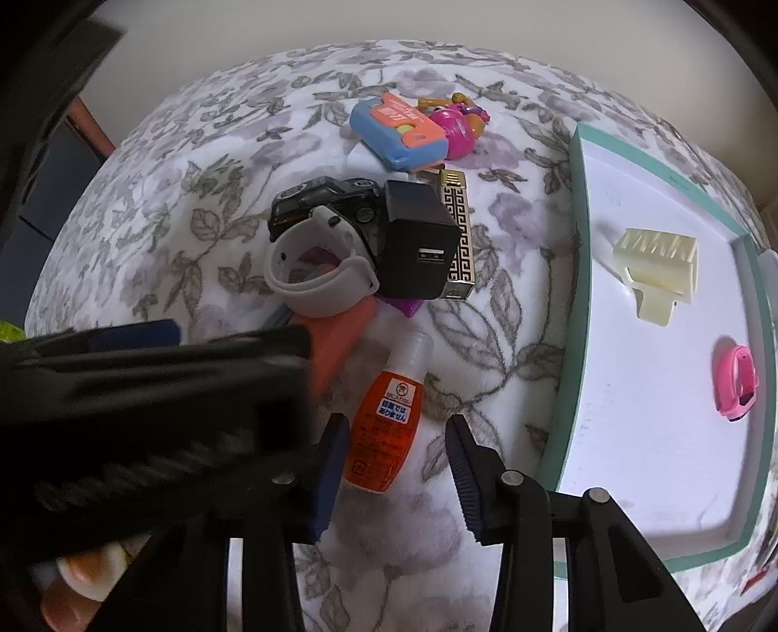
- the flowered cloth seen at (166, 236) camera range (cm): 20
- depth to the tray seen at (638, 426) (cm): 12
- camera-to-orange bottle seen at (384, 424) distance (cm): 12
